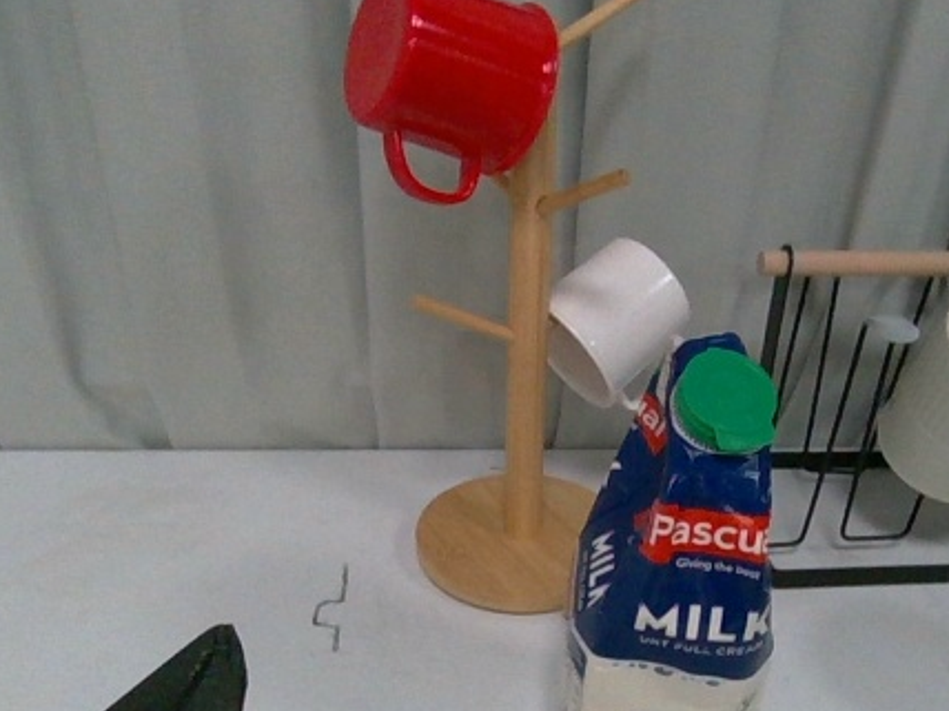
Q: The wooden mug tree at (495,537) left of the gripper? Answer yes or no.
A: yes
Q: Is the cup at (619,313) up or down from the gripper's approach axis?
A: down
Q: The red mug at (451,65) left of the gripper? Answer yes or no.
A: yes
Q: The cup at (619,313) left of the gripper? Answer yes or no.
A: no
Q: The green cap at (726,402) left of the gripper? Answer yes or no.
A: no
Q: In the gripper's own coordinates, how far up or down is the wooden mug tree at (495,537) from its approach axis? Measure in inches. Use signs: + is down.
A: 9.3
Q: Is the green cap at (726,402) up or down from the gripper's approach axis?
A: down
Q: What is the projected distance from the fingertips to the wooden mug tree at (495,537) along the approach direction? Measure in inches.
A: 13.8
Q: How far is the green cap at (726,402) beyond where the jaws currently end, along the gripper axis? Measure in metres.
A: 0.156
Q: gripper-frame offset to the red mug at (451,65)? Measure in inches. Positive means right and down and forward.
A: -1.2, -1.1, 11.8
